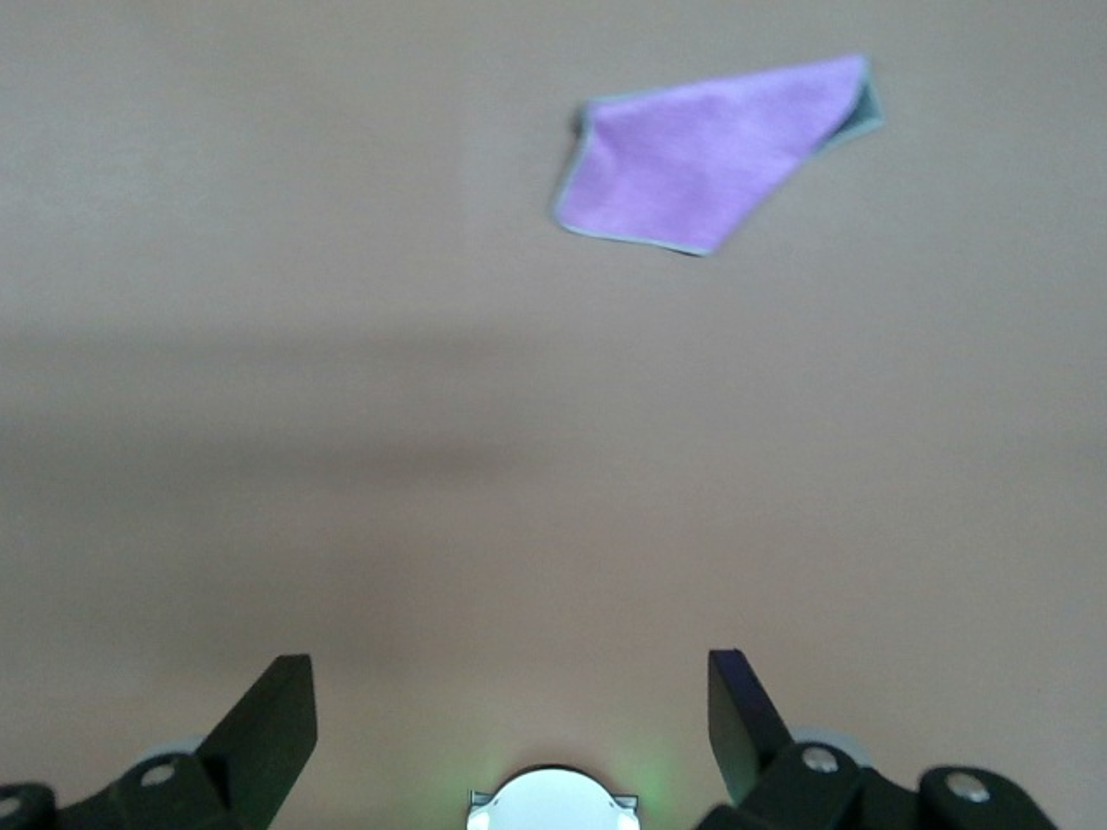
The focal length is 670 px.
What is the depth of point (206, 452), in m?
0.630
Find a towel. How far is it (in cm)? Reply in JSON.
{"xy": [715, 153], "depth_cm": 55.9}
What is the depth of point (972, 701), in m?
0.696
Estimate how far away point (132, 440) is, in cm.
62.6
